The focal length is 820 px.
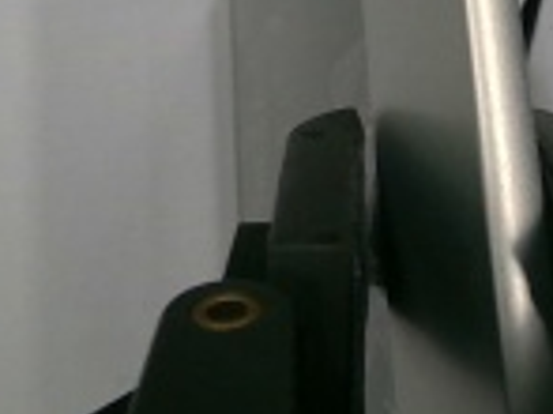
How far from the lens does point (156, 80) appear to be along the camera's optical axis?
0.23 meters

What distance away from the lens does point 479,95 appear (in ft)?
0.26

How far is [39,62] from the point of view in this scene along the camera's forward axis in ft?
0.76

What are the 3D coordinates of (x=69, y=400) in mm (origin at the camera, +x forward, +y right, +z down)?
(221, -52, 49)

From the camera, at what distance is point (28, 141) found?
9.02 inches

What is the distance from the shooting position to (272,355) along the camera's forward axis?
66 mm

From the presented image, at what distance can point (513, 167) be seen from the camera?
78 mm

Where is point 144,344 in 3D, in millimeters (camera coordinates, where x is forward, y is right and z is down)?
(224, -33, 35)

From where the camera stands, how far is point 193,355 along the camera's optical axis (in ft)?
0.22

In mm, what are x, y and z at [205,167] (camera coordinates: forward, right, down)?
(230, -19, -11)

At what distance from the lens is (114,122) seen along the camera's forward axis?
0.23 metres

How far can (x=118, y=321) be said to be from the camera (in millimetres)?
224
